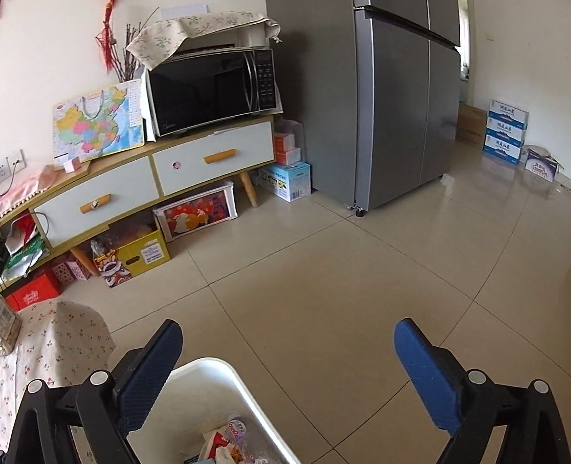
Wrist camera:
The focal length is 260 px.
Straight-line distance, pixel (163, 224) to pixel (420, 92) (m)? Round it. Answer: Around 1.18 metres
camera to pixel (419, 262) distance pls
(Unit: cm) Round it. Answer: Around 81 centimetres
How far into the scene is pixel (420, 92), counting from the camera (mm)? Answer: Around 891 millimetres
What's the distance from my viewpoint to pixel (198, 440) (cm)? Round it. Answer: Around 37 centimetres
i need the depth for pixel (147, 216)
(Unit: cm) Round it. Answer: Around 106 centimetres
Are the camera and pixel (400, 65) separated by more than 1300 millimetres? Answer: No
